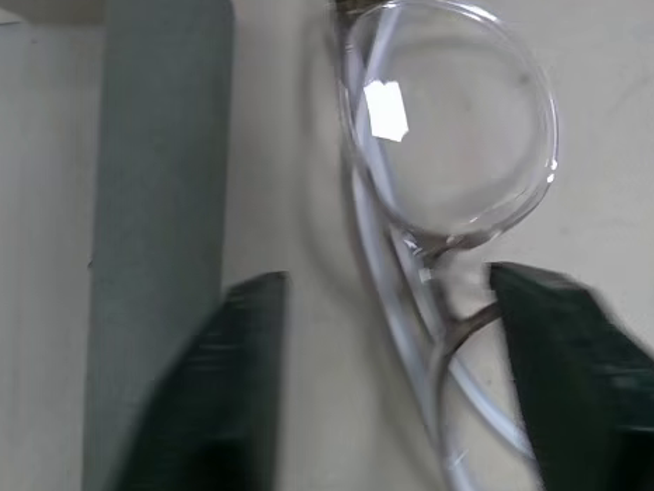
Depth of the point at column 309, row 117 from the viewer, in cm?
13cm

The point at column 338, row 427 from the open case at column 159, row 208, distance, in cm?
7cm

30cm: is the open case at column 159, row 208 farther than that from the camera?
no

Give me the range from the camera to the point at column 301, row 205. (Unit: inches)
5in

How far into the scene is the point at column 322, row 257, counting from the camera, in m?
0.13m

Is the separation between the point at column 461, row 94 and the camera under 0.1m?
no

